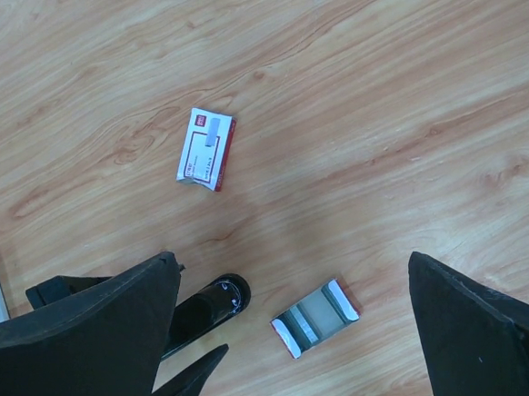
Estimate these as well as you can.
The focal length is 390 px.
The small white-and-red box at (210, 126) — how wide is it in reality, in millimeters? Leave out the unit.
41
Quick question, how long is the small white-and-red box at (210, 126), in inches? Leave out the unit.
2.5
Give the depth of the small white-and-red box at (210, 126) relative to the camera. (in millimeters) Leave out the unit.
344
